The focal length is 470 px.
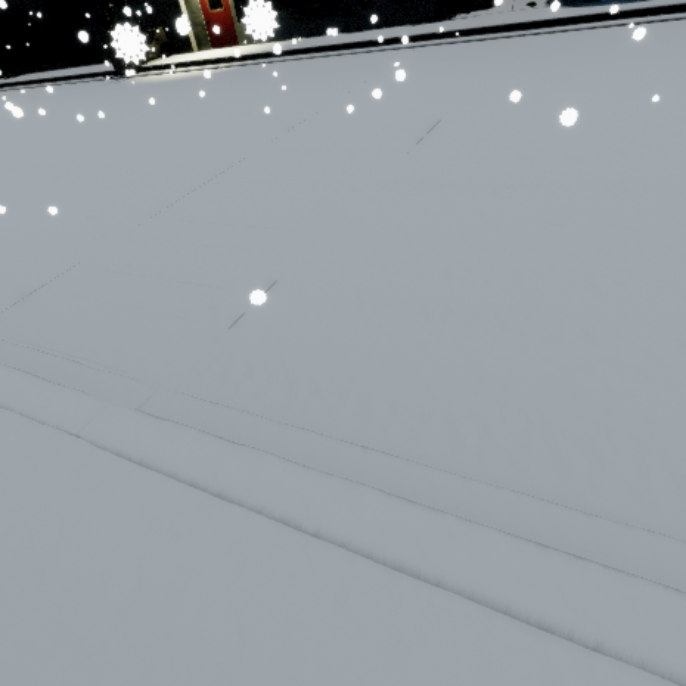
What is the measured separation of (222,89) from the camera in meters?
14.7

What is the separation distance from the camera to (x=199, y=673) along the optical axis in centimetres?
189

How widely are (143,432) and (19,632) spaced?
1232 millimetres

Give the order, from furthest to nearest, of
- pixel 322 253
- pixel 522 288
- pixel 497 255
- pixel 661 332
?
pixel 322 253, pixel 497 255, pixel 522 288, pixel 661 332

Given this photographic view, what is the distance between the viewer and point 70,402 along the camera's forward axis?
3.43 metres

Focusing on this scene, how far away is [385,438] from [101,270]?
4.57 m

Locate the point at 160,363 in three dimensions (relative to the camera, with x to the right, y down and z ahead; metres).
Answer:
(-1.63, 0.20, 4.16)

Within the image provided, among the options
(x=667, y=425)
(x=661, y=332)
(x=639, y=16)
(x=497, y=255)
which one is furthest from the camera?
(x=639, y=16)

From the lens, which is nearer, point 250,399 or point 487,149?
point 250,399

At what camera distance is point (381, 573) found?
7.03 feet

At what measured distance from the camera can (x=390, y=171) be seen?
7.05m

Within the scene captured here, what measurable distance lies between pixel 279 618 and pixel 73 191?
9.12 meters

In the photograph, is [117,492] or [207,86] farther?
[207,86]

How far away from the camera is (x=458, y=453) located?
2.96 m

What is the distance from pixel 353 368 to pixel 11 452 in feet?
8.19

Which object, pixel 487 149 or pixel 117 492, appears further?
pixel 487 149

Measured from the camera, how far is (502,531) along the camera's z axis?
7.24 feet

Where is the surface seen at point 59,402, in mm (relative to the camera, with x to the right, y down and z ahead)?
(-2116, 449, 3449)

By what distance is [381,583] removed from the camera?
210 centimetres

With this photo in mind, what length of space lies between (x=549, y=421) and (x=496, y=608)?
142cm

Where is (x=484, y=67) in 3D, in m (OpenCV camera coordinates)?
(3.24, -6.28, 11.43)

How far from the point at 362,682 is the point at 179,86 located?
18.5m

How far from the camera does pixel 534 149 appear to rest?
686cm
